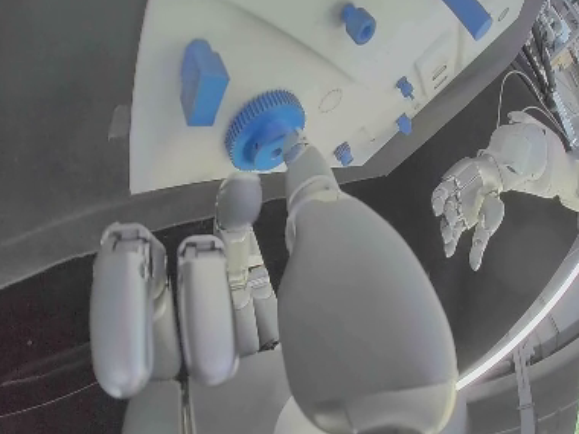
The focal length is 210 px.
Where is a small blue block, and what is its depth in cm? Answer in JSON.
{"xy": [203, 79], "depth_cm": 6.3}
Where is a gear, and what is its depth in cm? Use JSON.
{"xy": [262, 128], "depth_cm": 12.6}
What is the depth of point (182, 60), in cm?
7.2
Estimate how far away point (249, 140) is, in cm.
12.9
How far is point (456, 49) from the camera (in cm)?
17.0
